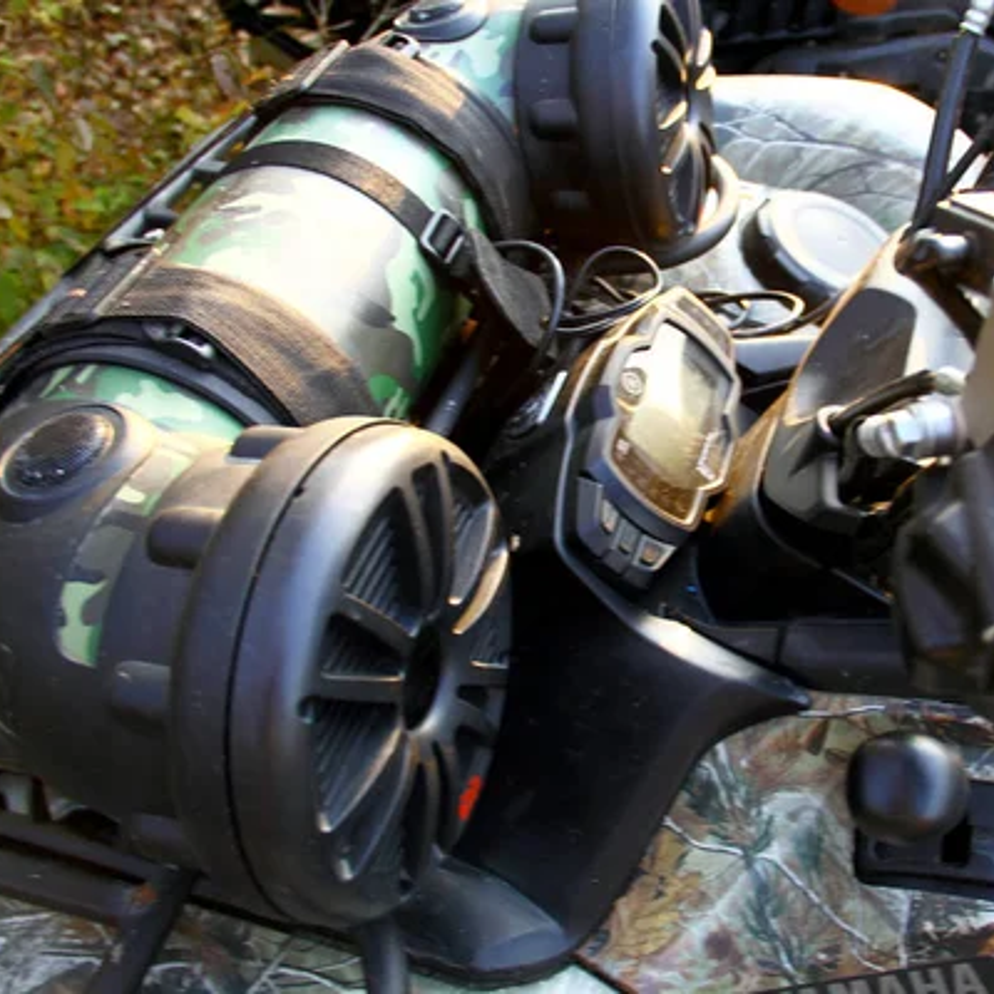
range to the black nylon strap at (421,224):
40.4 in
